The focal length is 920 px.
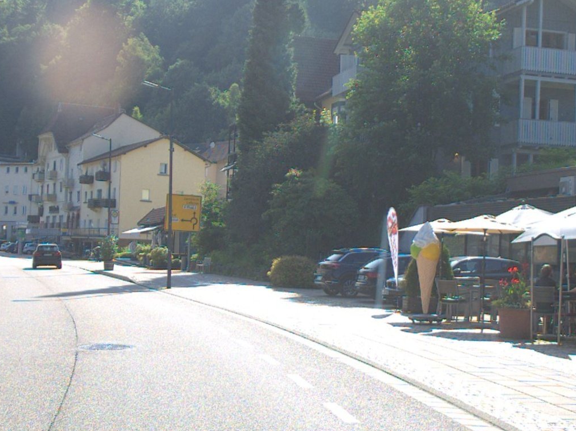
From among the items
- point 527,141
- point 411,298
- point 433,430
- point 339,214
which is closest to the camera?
point 433,430

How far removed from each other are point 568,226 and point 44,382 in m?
10.3

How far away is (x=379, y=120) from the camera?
42.4 metres

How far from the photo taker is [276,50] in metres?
53.4

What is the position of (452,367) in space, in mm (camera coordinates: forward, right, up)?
(11844, 2091, -1848)

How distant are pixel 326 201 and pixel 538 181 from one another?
990 centimetres

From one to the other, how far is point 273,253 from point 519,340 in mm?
25712

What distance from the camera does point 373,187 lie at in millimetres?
42504

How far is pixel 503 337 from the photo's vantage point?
653 inches

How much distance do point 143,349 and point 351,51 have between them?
41.6 meters

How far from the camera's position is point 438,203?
34.6 metres

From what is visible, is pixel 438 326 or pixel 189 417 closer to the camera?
pixel 189 417

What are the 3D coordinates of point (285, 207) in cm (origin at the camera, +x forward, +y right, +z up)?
(4081, -10, 34)

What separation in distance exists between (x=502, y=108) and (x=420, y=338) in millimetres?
31200

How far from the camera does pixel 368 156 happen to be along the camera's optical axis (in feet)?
136

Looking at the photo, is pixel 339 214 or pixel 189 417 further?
pixel 339 214

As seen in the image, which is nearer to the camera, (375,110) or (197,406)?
(197,406)

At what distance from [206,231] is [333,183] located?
52.7 ft

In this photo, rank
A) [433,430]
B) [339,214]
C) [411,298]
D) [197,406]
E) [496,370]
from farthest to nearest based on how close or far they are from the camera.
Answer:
[339,214]
[411,298]
[496,370]
[197,406]
[433,430]

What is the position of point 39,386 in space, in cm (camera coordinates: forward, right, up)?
(966, -266, -174)

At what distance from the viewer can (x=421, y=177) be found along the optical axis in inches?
1676

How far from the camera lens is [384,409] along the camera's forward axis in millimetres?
8547

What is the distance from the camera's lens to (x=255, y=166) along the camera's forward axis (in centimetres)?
4461
